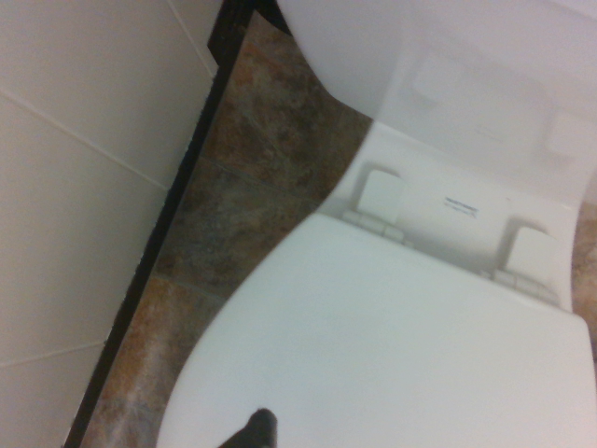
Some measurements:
The lid located at 401,345 is how far from the camera (inches)? A rough figure will do. That's 19 inches.
Tell me: the spot at pixel 142,141 or the spot at pixel 428,201, which is nearer the camera? The spot at pixel 428,201, it seems.
What's the distance to the spot at pixel 273,128 from the camera position (inches)? A rough figure will do. Roughly 38 inches.
Is the spot at pixel 56,170 less than 8.4 inches out from the lens? no
How far back from the lens is the spot at pixel 425,244 (inches)? A rough figure will do. The depth is 21 inches.
